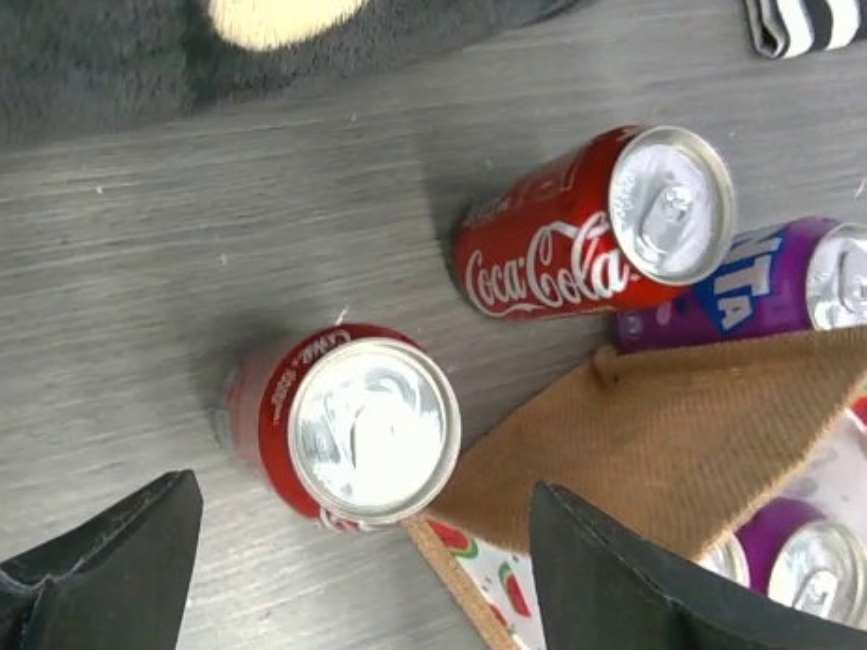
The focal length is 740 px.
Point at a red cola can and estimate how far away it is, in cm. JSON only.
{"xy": [341, 413], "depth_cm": 21.4}
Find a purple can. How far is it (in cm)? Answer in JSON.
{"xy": [808, 561], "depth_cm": 27.7}
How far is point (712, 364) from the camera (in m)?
0.30
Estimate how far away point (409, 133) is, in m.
0.34
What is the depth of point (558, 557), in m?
0.13
